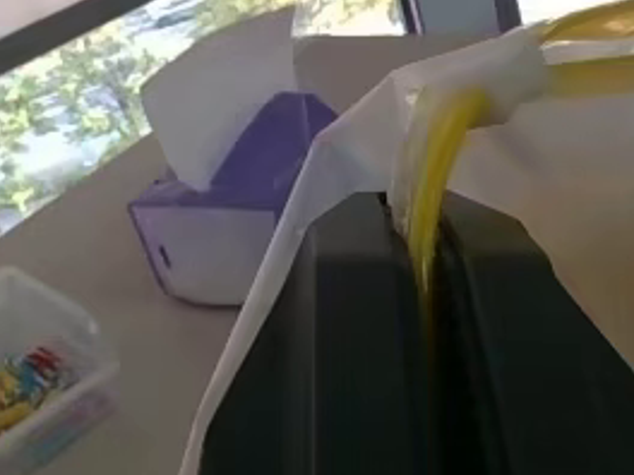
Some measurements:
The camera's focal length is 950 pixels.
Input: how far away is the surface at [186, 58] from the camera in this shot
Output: 467 millimetres.
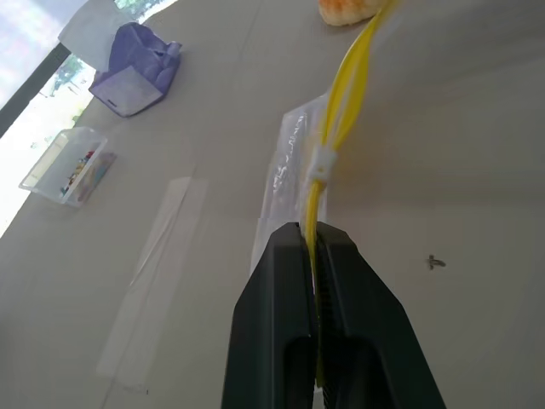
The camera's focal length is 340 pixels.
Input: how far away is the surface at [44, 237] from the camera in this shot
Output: 431 millimetres.
